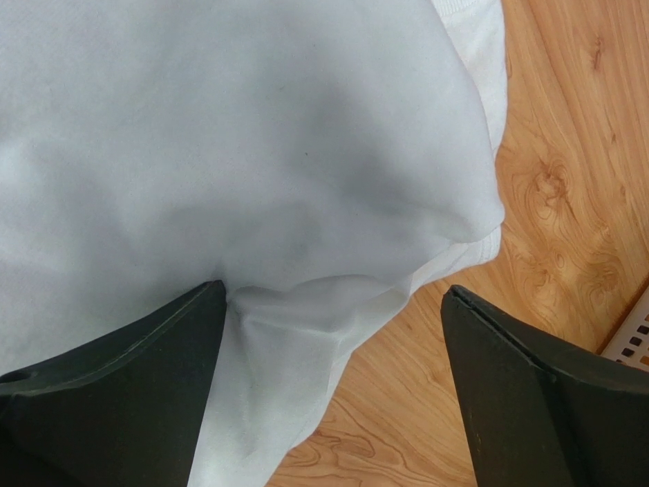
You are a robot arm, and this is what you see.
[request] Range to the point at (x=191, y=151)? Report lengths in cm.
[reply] 13.4
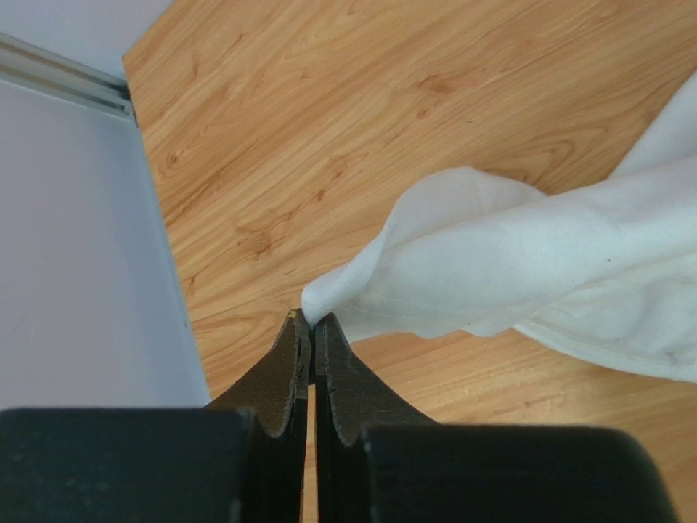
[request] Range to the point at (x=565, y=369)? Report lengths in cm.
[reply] 27.9
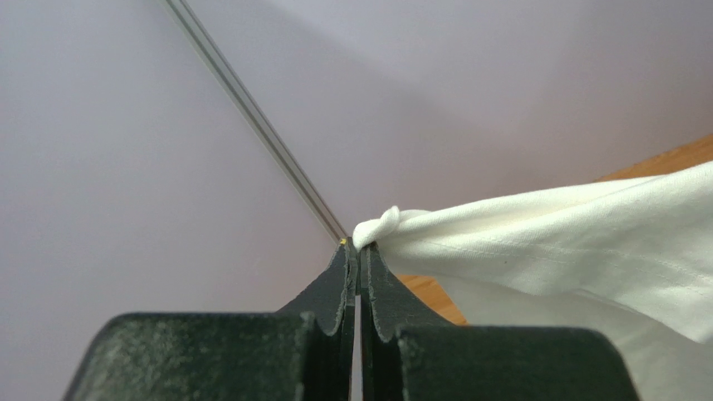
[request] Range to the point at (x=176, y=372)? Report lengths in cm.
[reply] 3.0
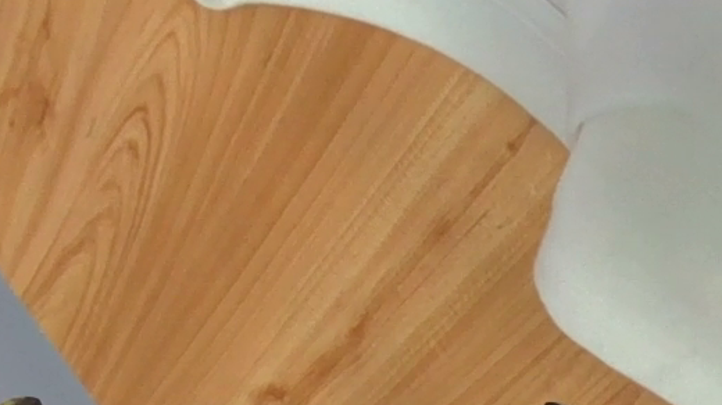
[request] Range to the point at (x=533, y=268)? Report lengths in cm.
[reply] 26.9
